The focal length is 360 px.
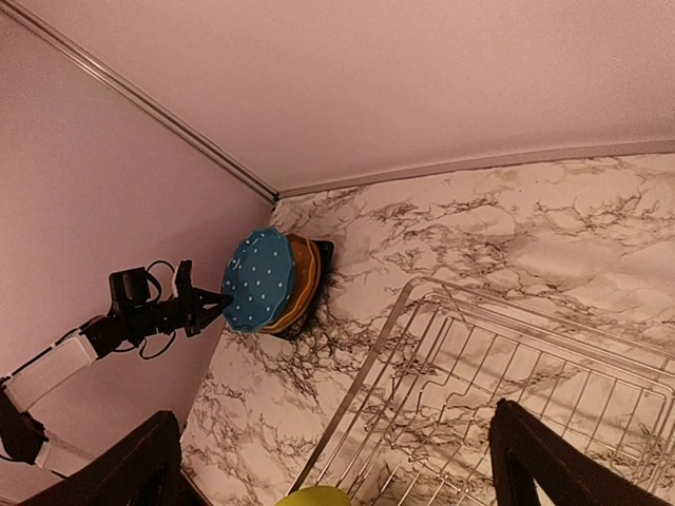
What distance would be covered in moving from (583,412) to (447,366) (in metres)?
0.18

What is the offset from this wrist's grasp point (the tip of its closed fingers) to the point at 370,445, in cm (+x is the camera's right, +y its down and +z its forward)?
(5.3, 20.8, 34.1)

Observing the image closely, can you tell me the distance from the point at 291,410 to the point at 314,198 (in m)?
0.46

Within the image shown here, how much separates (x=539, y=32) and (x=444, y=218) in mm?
306

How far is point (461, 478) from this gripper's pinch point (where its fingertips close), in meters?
0.35

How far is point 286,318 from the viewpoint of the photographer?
1.969ft

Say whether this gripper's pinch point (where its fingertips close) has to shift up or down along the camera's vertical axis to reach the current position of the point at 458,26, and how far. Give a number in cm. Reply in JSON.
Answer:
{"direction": "up", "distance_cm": 31.7}

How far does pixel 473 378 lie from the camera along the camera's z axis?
0.39 m

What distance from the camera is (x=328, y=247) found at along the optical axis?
652 millimetres

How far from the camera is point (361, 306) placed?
57.0cm

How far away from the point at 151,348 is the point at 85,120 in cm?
55.7

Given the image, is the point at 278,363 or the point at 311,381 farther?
the point at 278,363

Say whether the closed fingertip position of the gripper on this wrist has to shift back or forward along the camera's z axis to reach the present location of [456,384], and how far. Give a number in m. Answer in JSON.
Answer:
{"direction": "forward", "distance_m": 0.309}

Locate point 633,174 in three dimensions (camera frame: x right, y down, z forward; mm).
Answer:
(390, -97, 346)

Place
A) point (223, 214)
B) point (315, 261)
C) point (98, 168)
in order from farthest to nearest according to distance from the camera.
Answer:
point (223, 214) → point (98, 168) → point (315, 261)

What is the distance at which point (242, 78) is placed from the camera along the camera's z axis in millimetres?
596

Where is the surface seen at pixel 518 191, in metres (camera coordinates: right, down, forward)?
(0.269, -0.084, 0.466)

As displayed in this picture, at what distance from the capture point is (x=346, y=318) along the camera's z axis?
578 millimetres

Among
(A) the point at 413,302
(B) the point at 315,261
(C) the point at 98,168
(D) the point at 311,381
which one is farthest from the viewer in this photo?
(C) the point at 98,168

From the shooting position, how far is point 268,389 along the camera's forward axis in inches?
24.34

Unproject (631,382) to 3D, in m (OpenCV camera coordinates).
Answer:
(0.306, 0.133, 0.262)

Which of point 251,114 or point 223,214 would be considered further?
point 223,214

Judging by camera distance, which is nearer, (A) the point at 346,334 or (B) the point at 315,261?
(A) the point at 346,334

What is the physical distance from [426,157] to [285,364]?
44.4 centimetres

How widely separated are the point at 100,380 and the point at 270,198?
2.111ft

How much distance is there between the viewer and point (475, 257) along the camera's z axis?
1.539ft

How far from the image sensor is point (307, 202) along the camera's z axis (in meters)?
0.83
